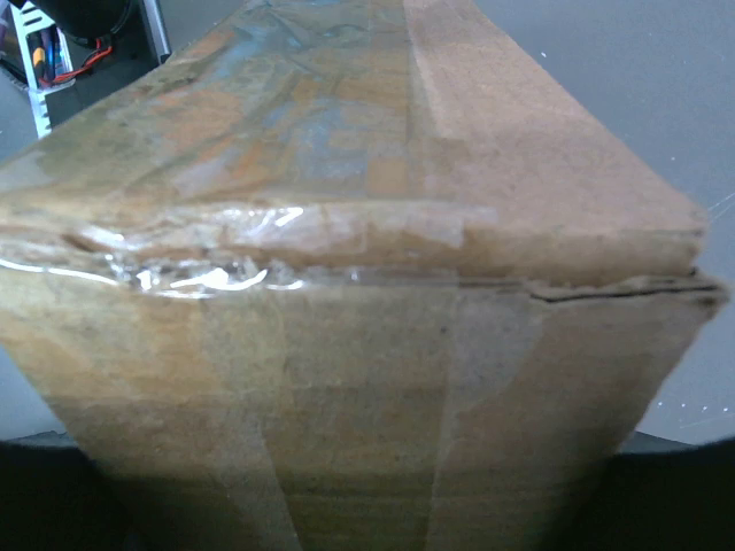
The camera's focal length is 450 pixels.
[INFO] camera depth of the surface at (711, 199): 0.324 m
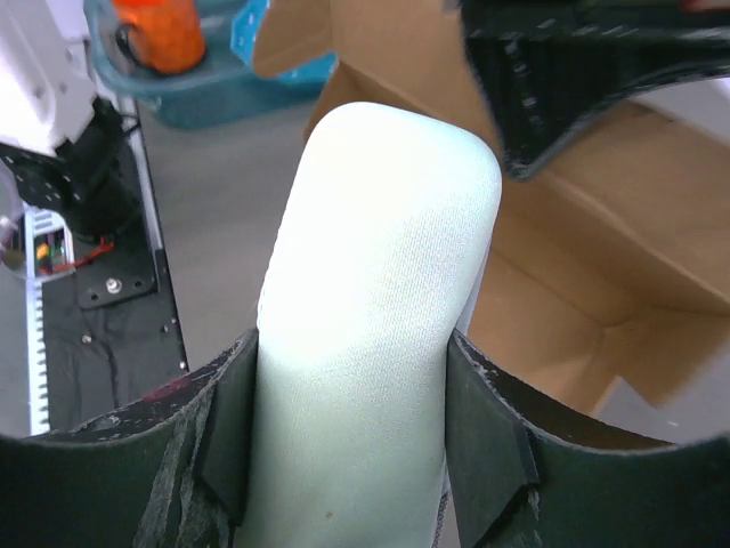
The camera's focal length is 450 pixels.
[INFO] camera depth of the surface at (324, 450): 0.131 m
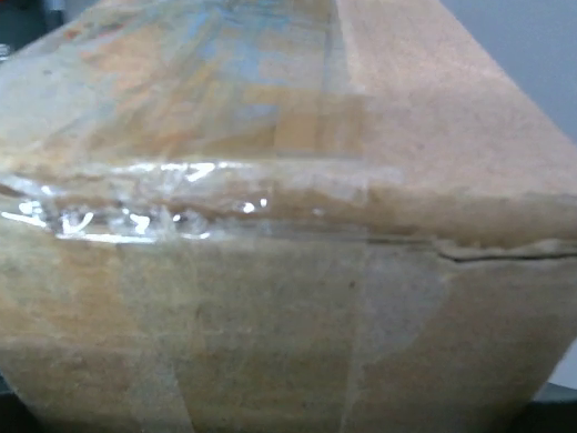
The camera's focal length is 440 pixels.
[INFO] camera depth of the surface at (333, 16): 0.084 m
